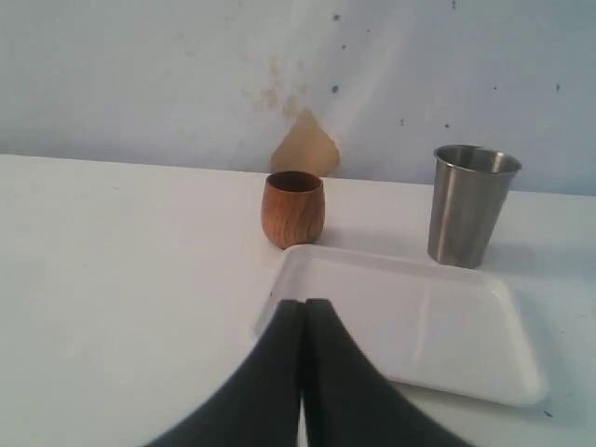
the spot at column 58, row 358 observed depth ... 364 mm
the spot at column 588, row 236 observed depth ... 601 mm
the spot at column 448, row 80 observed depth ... 679 mm
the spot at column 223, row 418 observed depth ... 66 mm
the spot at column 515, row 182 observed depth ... 749 mm
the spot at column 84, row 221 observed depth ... 569 mm
